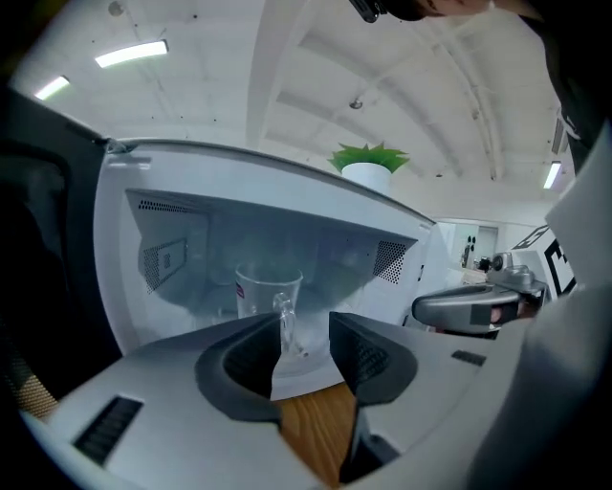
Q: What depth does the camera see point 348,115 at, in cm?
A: 281.0 cm
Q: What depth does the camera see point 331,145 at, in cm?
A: 423.3 cm
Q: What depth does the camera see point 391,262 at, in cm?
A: 19.8 cm
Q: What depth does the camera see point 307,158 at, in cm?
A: 488.0 cm
